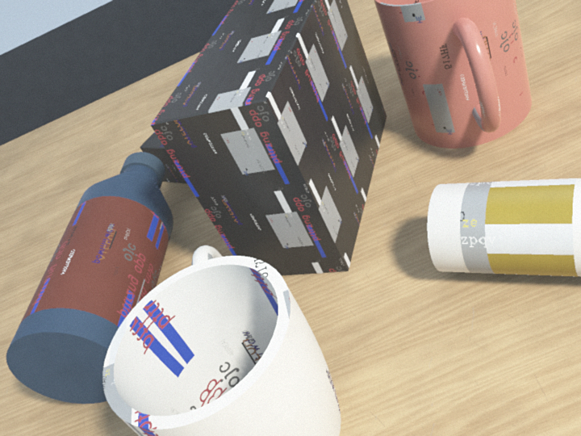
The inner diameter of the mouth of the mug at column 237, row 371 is 6.9 cm.
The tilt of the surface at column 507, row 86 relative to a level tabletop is 90°.
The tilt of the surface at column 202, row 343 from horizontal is 87°.
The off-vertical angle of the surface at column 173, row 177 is 0°.
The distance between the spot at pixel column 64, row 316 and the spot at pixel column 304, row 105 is 15.7 cm.
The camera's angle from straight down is 53°.
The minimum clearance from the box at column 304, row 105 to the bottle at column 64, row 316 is 4.9 cm.
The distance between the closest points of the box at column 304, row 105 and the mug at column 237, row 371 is 2.4 cm.
